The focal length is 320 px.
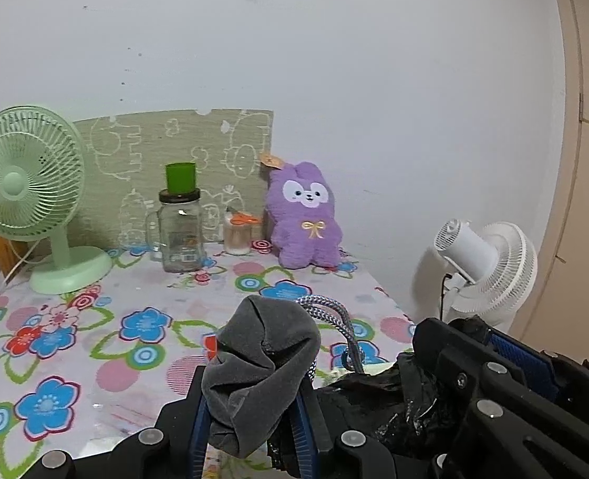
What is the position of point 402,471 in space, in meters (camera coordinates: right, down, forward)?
(0.030, 0.056, 0.062)

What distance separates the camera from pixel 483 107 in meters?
0.753

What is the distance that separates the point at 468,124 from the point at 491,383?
0.886 m

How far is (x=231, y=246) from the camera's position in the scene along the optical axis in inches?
24.64

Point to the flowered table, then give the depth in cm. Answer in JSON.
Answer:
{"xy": [61, 346], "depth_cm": 32.3}

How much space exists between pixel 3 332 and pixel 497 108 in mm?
1247

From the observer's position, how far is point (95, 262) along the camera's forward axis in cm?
50.8

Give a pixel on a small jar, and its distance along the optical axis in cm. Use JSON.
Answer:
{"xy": [237, 233], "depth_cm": 60.7}

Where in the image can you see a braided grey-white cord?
[332, 317]

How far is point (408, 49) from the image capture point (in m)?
0.646

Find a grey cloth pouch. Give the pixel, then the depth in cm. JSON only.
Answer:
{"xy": [261, 372], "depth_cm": 9.5}

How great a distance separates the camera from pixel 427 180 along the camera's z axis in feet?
2.575

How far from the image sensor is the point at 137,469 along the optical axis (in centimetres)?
5.1

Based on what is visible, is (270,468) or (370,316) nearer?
(270,468)

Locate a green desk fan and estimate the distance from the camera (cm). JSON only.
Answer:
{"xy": [27, 193], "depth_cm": 33.4}

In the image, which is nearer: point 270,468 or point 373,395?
point 373,395

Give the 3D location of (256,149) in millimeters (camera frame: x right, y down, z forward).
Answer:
(-74, -187, 644)

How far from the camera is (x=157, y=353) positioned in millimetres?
344

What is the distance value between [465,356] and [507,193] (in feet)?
3.386

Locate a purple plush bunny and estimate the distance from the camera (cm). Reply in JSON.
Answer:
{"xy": [306, 217], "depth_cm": 58.9}

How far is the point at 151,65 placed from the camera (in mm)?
519

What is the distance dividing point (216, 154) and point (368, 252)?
0.436m
